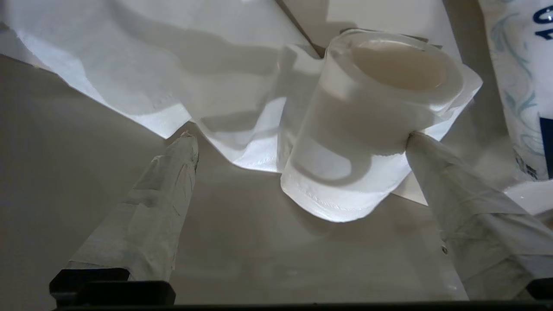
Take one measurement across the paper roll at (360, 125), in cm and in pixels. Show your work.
True size ~ 9.3 cm
Endpoints: (301, 205), (422, 42)
Apparent size = sqrt((422 - 301)**2 + (205 - 42)**2) = 203 px
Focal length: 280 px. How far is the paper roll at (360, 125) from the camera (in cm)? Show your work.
Distance from the camera = focal length * true size / apparent size = 280 * 9.3 / 203 = 12.8 cm
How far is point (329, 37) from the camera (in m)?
0.139
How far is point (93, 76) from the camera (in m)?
0.155
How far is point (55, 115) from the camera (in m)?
0.146
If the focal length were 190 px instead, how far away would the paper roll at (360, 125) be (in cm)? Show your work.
Distance from the camera = focal length * true size / apparent size = 190 * 9.3 / 203 = 8.7 cm
